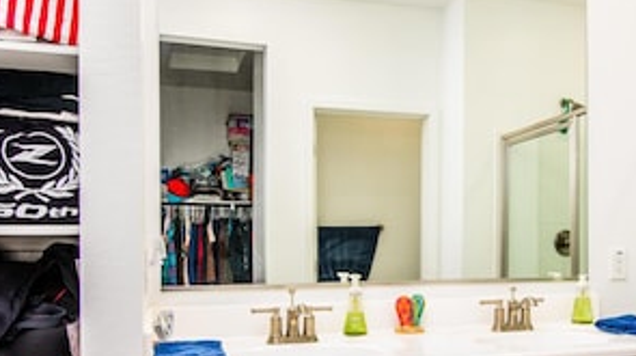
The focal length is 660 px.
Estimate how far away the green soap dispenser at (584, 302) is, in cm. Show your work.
Edges: (583, 274), (582, 325)
True span ≈ 19.0 cm
Span in pixels = √((583 - 582)² + (325 - 274)²) = 51 px
Distance from the camera = focal length × true span / span in pixels = 660 × 19.0 / 51 = 245.9 cm
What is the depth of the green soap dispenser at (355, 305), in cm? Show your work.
Edges: (353, 273), (355, 336)
True span ≈ 21.0 cm
Span in pixels = √((355 - 353)² + (336 - 273)²) = 63 px
Distance from the camera = focal length × true span / span in pixels = 660 × 21.0 / 63 = 220.0 cm
